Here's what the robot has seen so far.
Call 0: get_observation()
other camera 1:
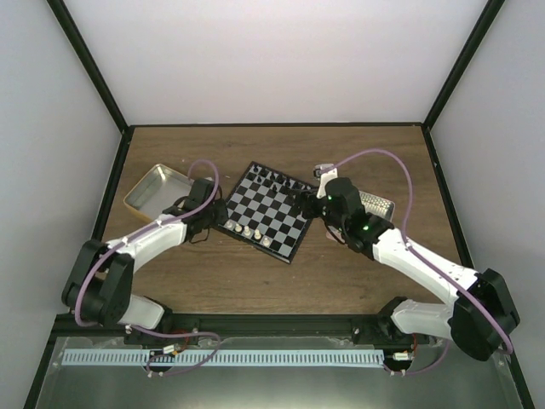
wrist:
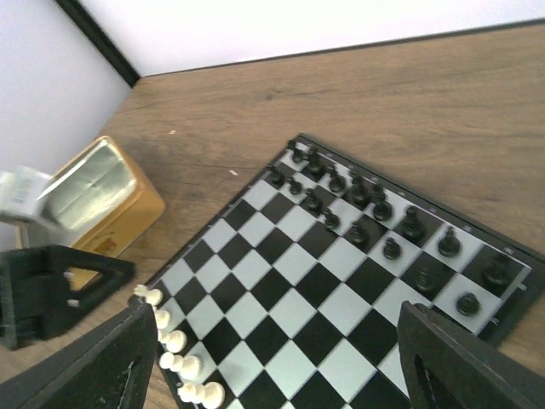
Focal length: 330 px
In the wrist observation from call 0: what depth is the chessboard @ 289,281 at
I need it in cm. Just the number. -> 30.4
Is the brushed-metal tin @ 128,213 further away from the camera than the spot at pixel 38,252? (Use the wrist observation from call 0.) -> Yes
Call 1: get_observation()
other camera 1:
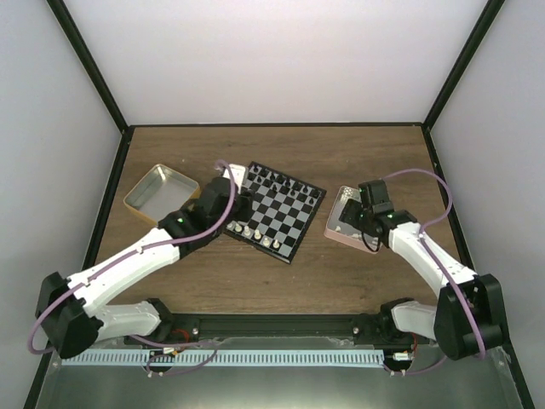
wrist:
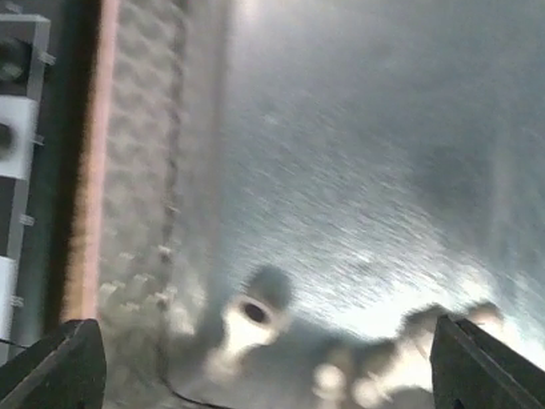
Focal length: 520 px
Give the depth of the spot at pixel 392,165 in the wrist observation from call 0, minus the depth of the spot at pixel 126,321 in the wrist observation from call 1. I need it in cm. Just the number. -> 18.3
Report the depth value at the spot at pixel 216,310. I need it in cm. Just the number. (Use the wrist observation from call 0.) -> 31.7
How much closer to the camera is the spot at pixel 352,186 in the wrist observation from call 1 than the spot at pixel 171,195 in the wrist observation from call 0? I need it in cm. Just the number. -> 29.2
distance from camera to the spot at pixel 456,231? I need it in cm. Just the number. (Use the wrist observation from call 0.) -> 26.9
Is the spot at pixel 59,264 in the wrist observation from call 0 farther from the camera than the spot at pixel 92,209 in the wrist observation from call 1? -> Yes
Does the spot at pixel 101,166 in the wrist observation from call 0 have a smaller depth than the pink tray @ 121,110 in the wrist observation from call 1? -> No
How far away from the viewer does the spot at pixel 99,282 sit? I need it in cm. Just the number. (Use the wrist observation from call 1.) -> 15.2
